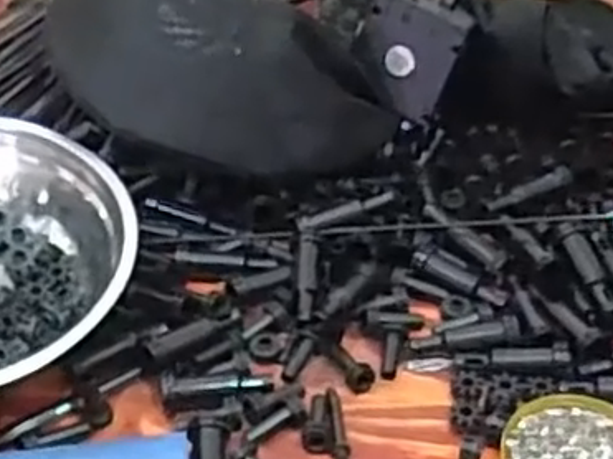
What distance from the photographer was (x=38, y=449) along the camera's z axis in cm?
56.0

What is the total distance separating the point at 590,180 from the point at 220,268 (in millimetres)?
279

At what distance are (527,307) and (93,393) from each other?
27.2 cm

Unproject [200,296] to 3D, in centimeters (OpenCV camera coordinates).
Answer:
(-6.7, 4.3, 66.9)

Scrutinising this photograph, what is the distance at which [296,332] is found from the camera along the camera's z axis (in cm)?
64.9

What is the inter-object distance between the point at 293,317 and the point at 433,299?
0.306ft

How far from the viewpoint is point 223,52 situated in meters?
0.711

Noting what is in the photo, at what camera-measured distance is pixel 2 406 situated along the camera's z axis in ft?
1.983

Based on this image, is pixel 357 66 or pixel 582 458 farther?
pixel 357 66

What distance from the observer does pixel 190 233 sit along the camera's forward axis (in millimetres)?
712

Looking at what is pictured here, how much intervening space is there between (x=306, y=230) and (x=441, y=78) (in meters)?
0.160

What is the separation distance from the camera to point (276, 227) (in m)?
0.712

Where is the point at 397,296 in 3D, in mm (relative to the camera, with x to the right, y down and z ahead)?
(58, 43, 669)

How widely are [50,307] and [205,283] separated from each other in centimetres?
10.0

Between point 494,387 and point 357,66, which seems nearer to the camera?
point 494,387

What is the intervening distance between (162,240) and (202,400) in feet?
0.454

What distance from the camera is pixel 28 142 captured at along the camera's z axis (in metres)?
0.638

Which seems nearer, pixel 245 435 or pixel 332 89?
pixel 245 435

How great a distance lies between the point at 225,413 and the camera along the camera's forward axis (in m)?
0.595

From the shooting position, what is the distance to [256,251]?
709 mm

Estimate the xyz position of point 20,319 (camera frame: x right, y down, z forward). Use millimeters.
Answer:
(-170, 54, 625)
